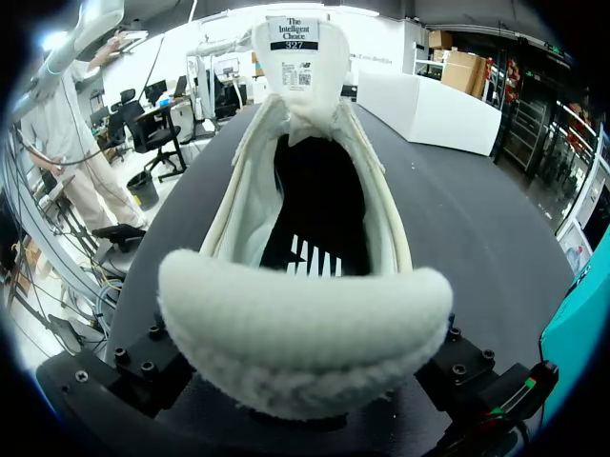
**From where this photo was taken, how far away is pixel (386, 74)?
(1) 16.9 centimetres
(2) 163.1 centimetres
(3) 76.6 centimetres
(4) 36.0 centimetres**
4

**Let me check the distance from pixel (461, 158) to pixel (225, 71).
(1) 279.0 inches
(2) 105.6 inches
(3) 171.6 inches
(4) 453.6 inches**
3

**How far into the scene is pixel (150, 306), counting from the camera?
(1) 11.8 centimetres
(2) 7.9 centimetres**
1

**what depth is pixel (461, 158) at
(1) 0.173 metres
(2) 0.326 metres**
2

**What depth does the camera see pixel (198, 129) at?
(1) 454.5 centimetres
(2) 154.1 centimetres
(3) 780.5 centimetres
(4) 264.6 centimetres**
2

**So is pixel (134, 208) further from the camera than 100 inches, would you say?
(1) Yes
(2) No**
2

